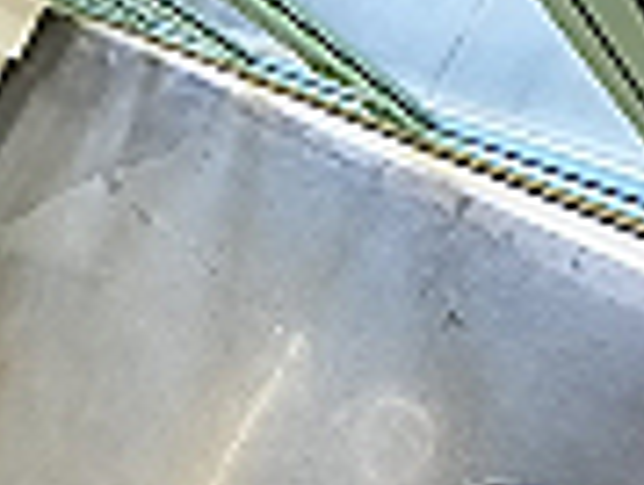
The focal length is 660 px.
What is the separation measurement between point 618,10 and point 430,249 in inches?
42.11

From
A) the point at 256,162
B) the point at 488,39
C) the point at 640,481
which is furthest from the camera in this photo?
the point at 256,162

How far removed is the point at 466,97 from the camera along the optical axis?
163.9 centimetres

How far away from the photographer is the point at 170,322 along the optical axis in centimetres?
220.3

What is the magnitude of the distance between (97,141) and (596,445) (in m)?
2.51

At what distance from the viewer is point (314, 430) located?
1.62 m

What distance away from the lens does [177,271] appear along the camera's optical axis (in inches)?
89.39

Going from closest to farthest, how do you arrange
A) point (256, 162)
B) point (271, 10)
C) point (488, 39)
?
point (271, 10) → point (488, 39) → point (256, 162)

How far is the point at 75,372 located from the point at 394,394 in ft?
4.74

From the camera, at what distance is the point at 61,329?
267.5cm

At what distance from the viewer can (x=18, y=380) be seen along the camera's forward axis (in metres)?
2.78

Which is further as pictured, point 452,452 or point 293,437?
point 293,437

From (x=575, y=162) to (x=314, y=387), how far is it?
84.2 cm

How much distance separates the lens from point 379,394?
151.2 cm

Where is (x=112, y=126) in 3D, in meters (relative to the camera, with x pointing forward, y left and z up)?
(2.966, 0.884, 0.501)

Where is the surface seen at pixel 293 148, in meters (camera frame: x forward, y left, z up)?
(2.046, 0.082, 0.291)

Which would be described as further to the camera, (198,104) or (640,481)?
(198,104)

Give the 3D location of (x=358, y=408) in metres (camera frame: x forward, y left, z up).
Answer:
(1.543, -0.089, -0.390)

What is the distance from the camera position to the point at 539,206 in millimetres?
1369

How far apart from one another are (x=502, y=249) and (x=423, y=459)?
48.1 cm

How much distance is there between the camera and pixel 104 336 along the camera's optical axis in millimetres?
2446

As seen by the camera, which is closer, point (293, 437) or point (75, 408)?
point (293, 437)

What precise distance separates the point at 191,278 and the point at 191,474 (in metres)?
0.61
